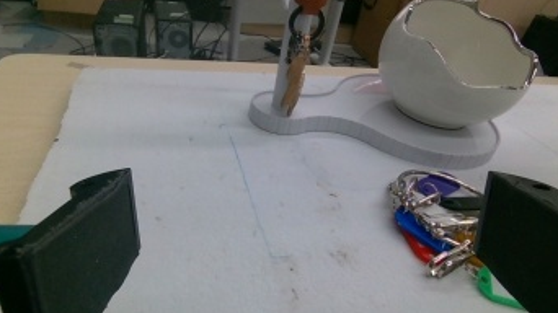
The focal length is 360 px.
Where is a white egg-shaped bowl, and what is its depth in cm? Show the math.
Position in the image: (438, 80)
Edges: (399, 13), (500, 113)
Size in the image = sqrt((500 - 399)**2 + (113 - 13)**2) = 142 px
Real size ~ 12.5 cm
Depth = focal length * real size / size in the image = 360 * 12.5 / 142 = 31.7 cm
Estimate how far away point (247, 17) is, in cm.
256.8
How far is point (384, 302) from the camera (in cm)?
19.1
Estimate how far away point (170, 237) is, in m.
0.205
